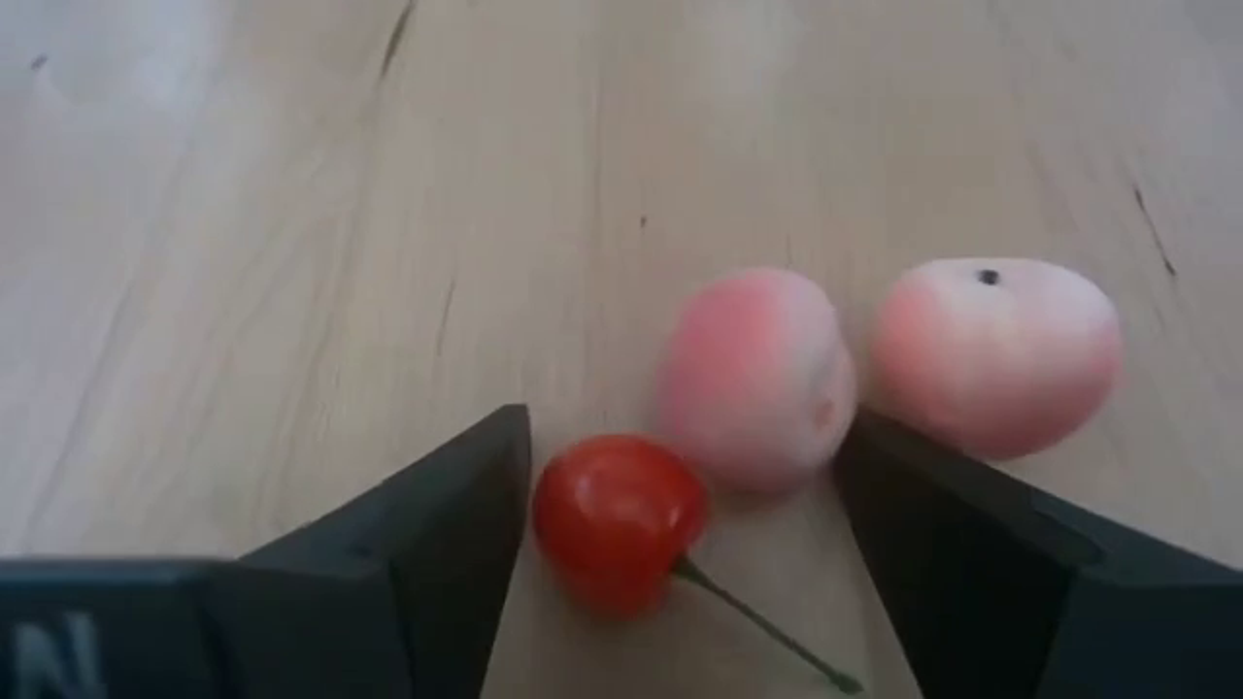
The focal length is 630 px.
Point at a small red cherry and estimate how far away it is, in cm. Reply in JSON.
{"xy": [620, 515], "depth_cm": 8.5}
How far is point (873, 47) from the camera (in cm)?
13.9
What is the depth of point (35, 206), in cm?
12.8
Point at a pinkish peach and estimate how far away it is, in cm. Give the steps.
Location: (754, 379)
Edge pixels: (669, 337), (850, 421)
Apparent size = √((850 − 669)² + (421 − 337)²) = 200 px
True size ≈ 2.9 cm
Distance = focal length × true size ÷ apparent size = 630 × 2.9 ÷ 200 = 9.1 cm
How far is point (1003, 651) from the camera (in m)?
0.068
